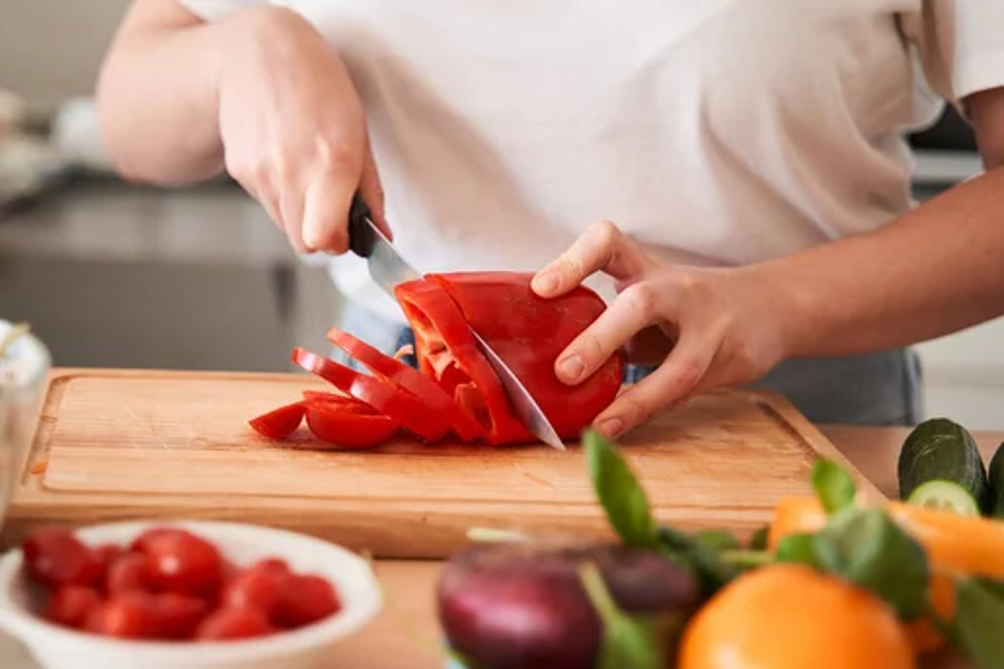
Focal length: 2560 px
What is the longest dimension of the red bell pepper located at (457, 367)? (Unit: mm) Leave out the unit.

181

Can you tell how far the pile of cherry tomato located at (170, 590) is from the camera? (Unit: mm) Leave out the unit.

897

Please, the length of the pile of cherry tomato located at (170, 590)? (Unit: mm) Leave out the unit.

109

